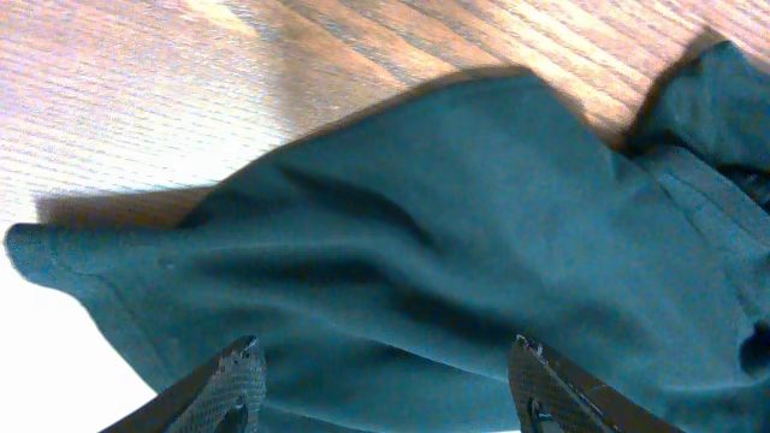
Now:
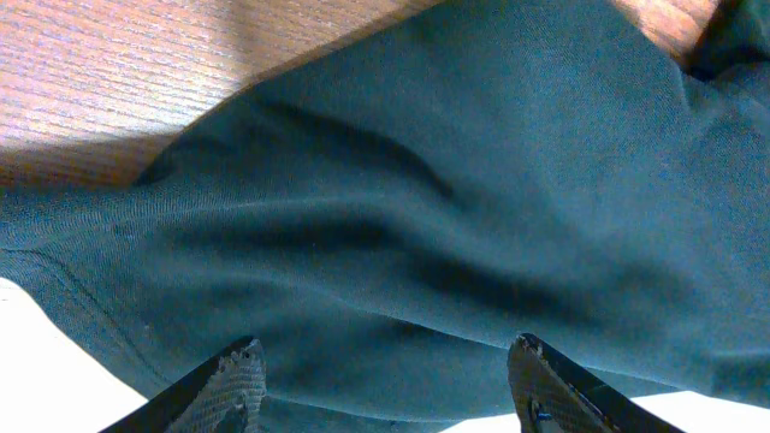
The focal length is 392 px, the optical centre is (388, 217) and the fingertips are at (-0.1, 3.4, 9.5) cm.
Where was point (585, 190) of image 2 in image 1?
[540, 242]
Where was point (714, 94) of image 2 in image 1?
[636, 169]
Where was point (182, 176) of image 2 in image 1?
[215, 220]
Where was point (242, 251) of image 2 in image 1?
[257, 282]
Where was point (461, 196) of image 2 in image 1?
[438, 243]
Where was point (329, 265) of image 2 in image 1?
[326, 295]
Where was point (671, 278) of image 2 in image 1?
[619, 317]
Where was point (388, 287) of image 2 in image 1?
[374, 315]
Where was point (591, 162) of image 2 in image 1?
[543, 219]
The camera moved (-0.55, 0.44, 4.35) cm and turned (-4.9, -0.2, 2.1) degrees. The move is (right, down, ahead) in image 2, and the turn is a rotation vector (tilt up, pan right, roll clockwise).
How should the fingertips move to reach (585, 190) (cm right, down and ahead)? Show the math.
In image 1: (540, 242)
Lens distortion: small
Without the rotation = (540, 242) rotated by (4.9, 0.2, -2.1) degrees = (542, 203)
Parallax in x = 542 - 585 = -43 px
Pixels from centre = 542 - 388 = 154 px
Depth = (focal length * move right - pixels from centre * move ahead) / parallax = (392 * (-0.55) - 154 * 4.35) / (-43) = (-215.6 - 669.9) / (-43) = -885.5 / (-43) = 20.6 cm
Right of the camera = (x - centre x) * depth / focal length = (585 - 388) * 20.6 / 392 = 10.4 cm
Down from the camera = (y - centre y) * depth / focal length = (190 - 217) * 20.6 / 392 = -1.4 cm
From the fingertips = (right, down, depth) - fingertips = (10.4, -1.4, 20.6) - (-0.1, 3.4, 9.5) = (10.5, -4.8, 11.1) cm
If I closed now, would that point be between the fingertips? no
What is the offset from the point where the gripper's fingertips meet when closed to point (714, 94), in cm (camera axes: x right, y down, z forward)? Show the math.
In image 1: (636, 169)
Lens distortion: small
Without the rotation = (636, 169) rotated by (4.9, 0.2, -2.1) degrees = (639, 125)
Parallax in x = 639 - 714 = -75 px
Pixels from centre = 639 - 388 = 251 px
Depth = (focal length * move right - pixels from centre * move ahead) / parallax = (392 * (-0.55) - 251 * 4.35) / (-75) = (-215.6 - 1091.85) / (-75) = -1307.45 / (-75) = 17.4 cm
Right of the camera ≈ 14.6 cm
Down from the camera ≈ -5.6 cm
From the fingertips = (right, down, depth) - fingertips = (14.6, -5.6, 17.4) - (-0.1, 3.4, 9.5) = (14.7, -9.0, 7.9) cm
If I closed now, would that point be between the fingertips? no
